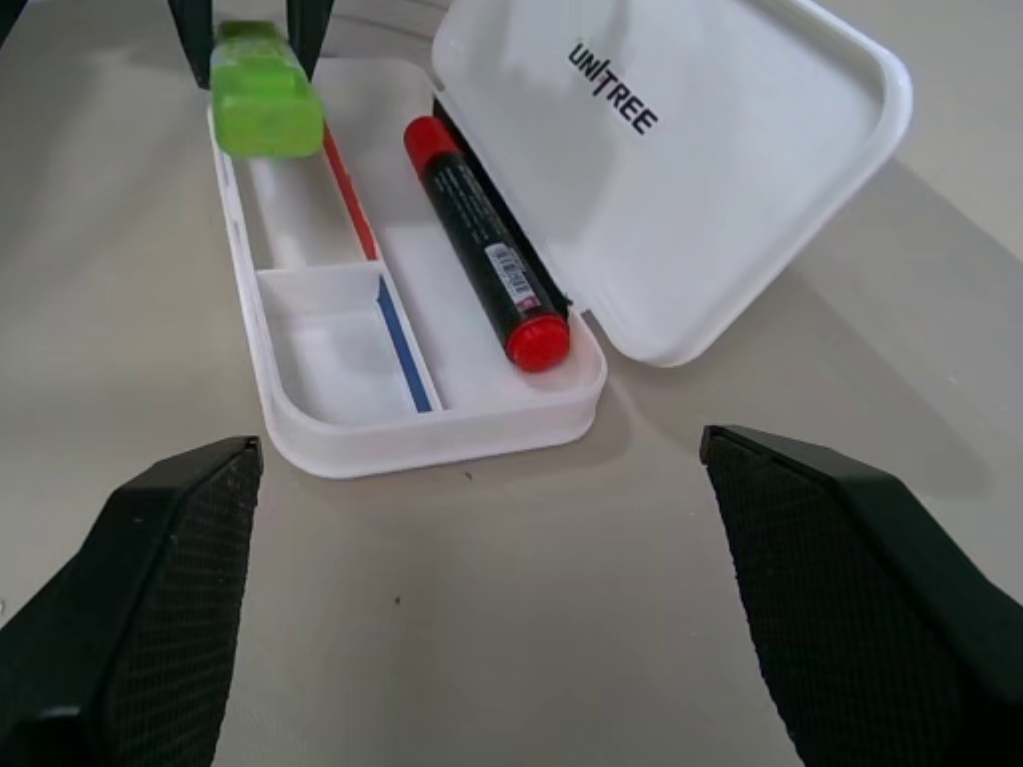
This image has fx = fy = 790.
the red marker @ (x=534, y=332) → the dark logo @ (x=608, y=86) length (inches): 3
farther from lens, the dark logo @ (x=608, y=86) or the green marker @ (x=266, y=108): dark logo
